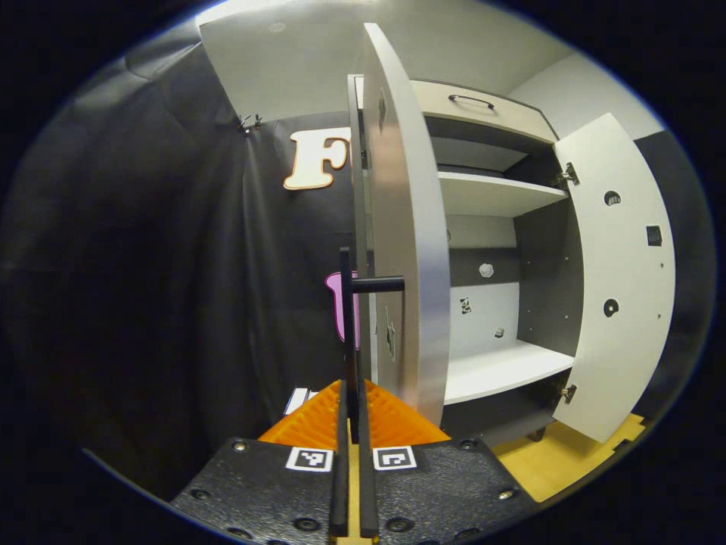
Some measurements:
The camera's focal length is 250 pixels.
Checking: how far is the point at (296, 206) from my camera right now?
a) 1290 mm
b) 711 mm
b) 711 mm

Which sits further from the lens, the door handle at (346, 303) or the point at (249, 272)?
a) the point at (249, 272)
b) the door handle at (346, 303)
a) the point at (249, 272)

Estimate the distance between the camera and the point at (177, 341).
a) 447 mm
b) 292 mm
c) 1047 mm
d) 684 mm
a) 447 mm

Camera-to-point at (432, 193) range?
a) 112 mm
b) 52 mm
a) 112 mm

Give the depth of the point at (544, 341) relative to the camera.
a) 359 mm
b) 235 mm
a) 359 mm

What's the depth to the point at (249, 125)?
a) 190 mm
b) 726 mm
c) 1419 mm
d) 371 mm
b) 726 mm

